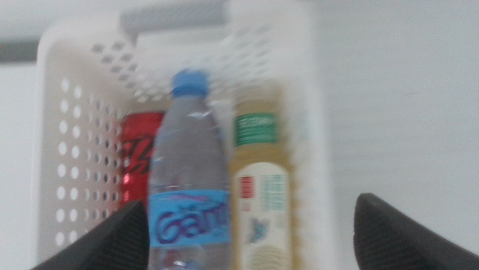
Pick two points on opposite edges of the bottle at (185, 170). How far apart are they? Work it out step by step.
True size: about 5.6 cm
Opposite edges: (150, 171), (227, 169)
Apparent size = sqrt((227 - 150)^2 + (171 - 169)^2) = 77 px
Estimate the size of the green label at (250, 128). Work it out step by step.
True size: about 3.5 cm
Opposite edges: (235, 130), (276, 127)
Apparent size = sqrt((276 - 235)^2 + (130 - 127)^2) = 41 px
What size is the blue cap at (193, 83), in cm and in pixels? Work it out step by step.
True size: about 2.8 cm
Opposite edges: (173, 83), (207, 83)
Apparent size = 207 - 173 = 34 px
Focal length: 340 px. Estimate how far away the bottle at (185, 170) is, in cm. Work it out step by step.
Distance from the camera = focal length * true size / apparent size = 340 * 5.6 / 77 = 24.7 cm
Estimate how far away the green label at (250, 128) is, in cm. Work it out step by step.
Distance from the camera = focal length * true size / apparent size = 340 * 3.5 / 41 = 29.0 cm
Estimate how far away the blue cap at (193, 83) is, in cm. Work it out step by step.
Distance from the camera = focal length * true size / apparent size = 340 * 2.8 / 34 = 28.0 cm
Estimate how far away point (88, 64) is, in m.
0.272
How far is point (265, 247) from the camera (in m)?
0.251
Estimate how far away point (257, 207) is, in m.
0.258
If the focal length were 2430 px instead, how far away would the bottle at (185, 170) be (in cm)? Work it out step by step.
Distance from the camera = focal length * true size / apparent size = 2430 * 5.6 / 77 = 176.7 cm
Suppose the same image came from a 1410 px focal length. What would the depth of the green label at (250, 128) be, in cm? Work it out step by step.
Distance from the camera = focal length * true size / apparent size = 1410 * 3.5 / 41 = 120.4 cm
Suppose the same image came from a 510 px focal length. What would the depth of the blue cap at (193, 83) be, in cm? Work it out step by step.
Distance from the camera = focal length * true size / apparent size = 510 * 2.8 / 34 = 42.0 cm
